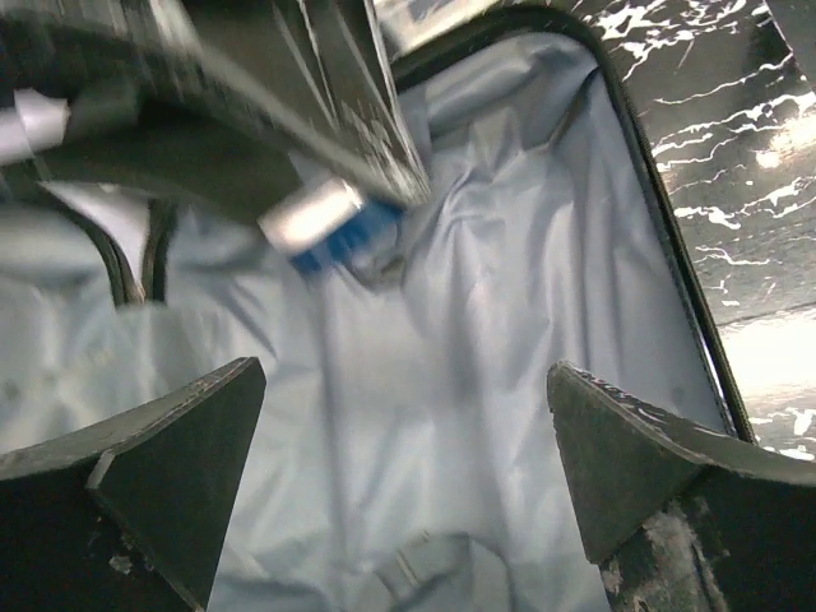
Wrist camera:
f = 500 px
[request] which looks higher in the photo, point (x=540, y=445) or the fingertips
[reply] The fingertips are higher in the photo.
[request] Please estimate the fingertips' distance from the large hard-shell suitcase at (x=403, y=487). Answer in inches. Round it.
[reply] From the end effector fingertips to the large hard-shell suitcase at (x=403, y=487) it is 11 inches.
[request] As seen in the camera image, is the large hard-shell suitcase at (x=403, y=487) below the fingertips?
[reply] Yes.
